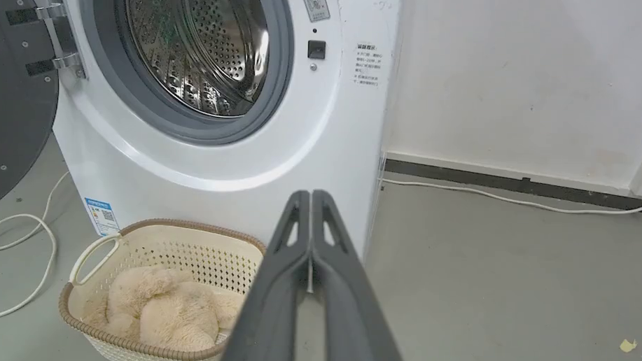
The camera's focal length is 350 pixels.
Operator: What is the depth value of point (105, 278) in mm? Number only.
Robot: 573
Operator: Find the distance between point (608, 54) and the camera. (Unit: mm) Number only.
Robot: 797
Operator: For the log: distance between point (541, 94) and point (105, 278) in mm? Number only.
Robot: 1044
